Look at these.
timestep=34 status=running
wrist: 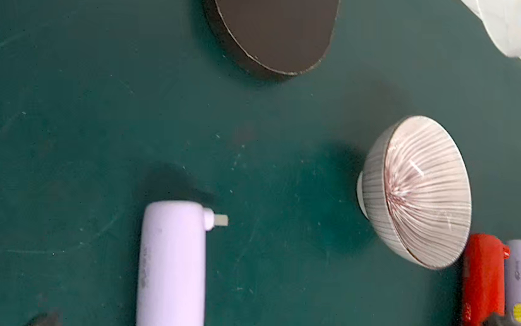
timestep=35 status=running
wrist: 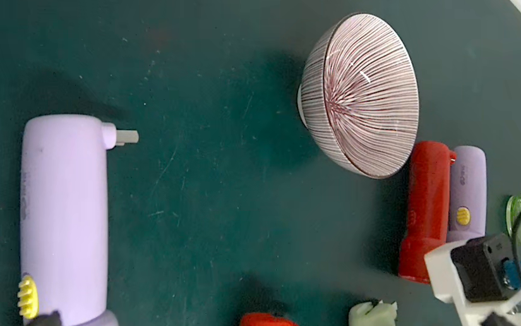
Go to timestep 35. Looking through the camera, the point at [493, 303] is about 10.1 in away.
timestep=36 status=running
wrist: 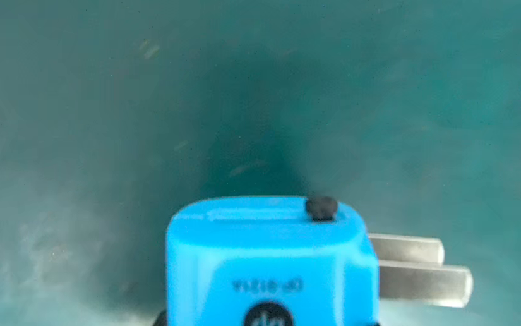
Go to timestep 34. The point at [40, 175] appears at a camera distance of 9.4 in.
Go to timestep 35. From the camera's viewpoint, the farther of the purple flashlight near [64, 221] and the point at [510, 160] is the point at [510, 160].
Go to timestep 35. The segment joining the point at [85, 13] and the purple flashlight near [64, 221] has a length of 4.2 in.
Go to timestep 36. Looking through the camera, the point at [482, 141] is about 4.9 in away.
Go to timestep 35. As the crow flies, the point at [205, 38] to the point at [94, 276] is 6.0 in.
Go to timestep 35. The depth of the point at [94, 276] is 7.9 in.
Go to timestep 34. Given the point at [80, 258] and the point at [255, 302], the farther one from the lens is the point at [255, 302].
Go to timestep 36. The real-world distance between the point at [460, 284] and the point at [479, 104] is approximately 2.0 in.
